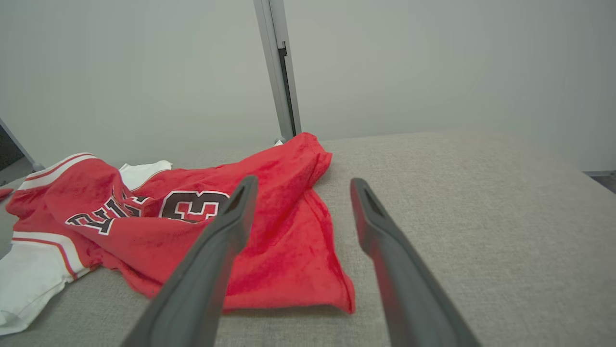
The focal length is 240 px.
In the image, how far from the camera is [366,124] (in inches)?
26.52

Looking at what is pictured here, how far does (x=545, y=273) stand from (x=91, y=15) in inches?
37.51

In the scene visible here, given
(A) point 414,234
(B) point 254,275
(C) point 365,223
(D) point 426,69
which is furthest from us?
(D) point 426,69

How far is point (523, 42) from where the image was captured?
524 mm

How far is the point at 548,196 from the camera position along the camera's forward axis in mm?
240

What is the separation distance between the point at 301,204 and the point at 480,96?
0.620 meters

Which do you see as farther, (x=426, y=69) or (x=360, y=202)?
(x=426, y=69)

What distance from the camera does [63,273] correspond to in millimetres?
213

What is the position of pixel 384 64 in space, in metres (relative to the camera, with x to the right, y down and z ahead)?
(0.194, -0.265, 0.582)

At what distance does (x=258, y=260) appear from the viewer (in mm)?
201

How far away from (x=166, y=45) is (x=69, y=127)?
0.485m

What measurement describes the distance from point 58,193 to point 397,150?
428mm

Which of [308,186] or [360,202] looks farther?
[308,186]

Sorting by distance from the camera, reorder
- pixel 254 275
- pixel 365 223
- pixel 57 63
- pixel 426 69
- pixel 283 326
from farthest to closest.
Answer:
1. pixel 57 63
2. pixel 426 69
3. pixel 254 275
4. pixel 283 326
5. pixel 365 223

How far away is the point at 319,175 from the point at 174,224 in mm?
159

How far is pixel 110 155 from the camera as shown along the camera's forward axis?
31.25 inches

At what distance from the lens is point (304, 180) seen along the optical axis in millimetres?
263

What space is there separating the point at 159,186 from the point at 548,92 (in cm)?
89.4

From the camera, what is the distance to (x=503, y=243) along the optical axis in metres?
0.202

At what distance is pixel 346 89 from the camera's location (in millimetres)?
625

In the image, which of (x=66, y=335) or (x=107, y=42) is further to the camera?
(x=107, y=42)

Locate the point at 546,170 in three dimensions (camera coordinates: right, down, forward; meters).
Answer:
(0.298, 0.000, 0.278)

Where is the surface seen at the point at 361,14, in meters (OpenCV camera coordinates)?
(0.125, -0.356, 0.528)
